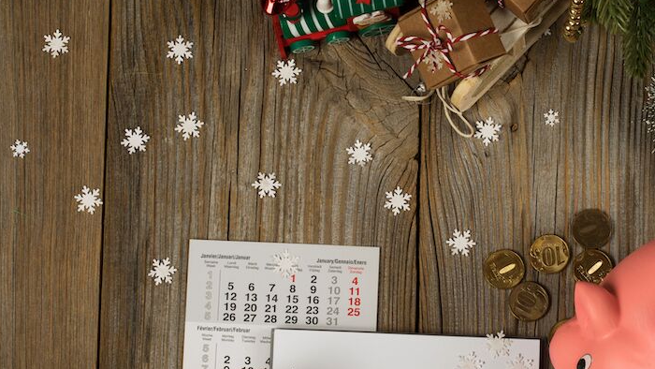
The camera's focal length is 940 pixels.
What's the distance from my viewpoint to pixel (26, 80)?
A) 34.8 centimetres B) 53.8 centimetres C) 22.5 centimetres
B)
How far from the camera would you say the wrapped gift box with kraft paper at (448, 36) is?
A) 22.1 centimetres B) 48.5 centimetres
B)
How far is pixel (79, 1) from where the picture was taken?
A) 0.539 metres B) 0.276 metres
A)
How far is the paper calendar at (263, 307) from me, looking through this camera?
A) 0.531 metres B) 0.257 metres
A)
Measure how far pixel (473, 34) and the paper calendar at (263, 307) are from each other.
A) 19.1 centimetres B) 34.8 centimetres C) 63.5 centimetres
A)
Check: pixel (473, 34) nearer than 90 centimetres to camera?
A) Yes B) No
A)
